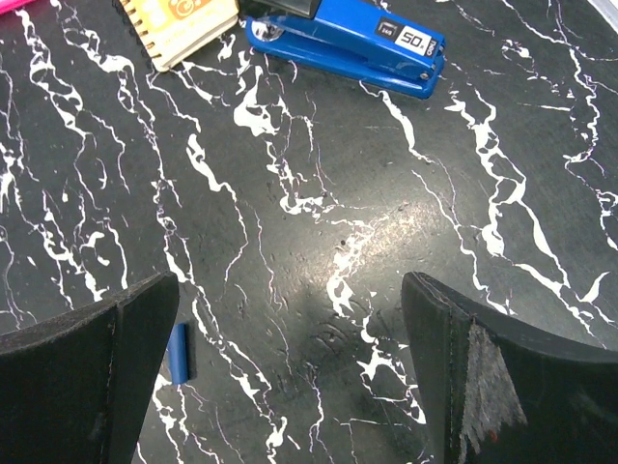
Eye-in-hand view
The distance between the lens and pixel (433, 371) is 5 in.
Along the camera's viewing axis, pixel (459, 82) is 10 in out.
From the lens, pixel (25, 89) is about 13 in away.
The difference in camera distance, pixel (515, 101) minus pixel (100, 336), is 6 in.
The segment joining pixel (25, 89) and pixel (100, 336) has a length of 14 in.
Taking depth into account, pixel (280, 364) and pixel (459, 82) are 9 in apart.
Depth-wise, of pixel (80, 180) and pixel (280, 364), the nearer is pixel (280, 364).
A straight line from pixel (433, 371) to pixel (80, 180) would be 12 in long.
